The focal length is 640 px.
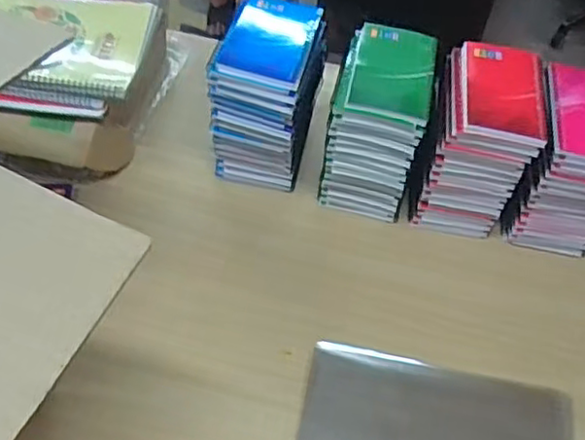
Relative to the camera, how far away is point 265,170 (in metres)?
0.753

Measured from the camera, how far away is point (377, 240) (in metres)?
0.807

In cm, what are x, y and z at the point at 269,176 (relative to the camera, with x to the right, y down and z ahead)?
(-2.7, -5.1, 76.5)

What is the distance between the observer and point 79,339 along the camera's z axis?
33.6cm

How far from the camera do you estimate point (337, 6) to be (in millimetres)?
2469

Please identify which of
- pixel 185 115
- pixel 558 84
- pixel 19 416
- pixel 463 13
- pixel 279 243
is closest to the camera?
pixel 19 416

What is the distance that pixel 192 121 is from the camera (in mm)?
881

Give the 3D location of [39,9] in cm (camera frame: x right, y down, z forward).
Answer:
(-32.1, -26.7, 83.1)

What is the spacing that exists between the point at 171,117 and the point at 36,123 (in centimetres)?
19.3

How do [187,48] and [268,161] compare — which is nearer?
[268,161]

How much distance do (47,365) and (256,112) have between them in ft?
1.369

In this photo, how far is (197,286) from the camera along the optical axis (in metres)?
0.674

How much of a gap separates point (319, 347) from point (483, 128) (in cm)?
27.1

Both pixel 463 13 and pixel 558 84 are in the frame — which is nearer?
pixel 558 84

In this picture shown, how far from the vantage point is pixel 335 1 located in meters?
2.460

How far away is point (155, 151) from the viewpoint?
830 millimetres

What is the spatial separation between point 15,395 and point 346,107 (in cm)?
43.0

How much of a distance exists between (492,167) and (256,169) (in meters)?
0.268

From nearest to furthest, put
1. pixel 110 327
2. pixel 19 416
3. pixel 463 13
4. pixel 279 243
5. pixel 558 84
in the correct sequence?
pixel 19 416
pixel 110 327
pixel 558 84
pixel 279 243
pixel 463 13

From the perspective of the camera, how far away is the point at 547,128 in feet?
2.071

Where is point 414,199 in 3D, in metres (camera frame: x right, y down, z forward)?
(0.147, -0.025, 0.771)

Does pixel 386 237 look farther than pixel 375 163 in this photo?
Yes

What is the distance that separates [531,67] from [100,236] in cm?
51.6
